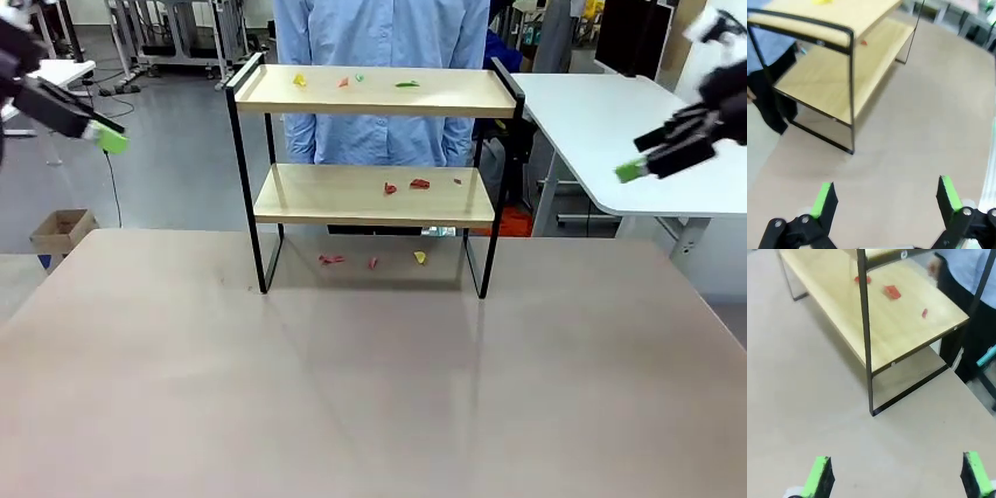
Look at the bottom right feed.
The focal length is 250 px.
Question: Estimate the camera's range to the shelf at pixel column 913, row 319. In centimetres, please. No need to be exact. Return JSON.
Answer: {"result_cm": 37}

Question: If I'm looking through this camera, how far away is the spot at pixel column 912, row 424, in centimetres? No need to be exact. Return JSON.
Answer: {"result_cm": 45}

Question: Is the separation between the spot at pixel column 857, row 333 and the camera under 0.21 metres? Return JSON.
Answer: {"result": false}

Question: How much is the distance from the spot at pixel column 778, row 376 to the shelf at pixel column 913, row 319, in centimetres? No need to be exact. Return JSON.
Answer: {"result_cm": 34}

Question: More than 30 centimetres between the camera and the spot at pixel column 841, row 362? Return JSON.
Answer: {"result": true}

